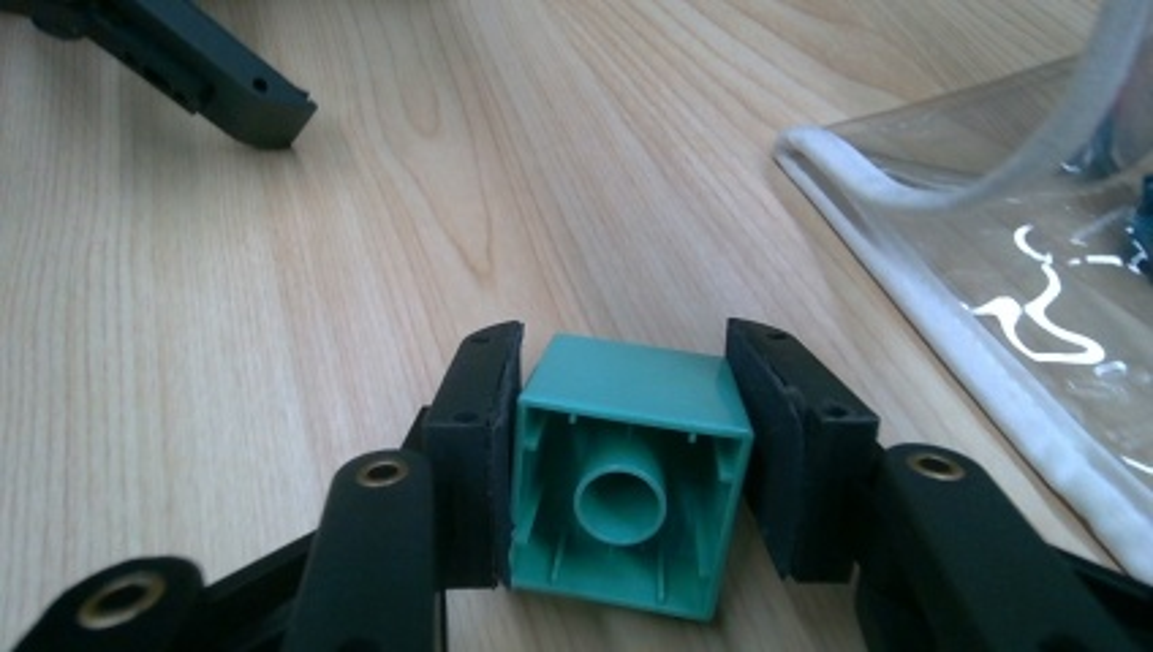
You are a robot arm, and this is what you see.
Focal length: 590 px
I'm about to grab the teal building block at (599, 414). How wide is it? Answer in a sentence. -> A gripper closing on the teal building block at (599, 414) needs an opening of about 2.8 cm.
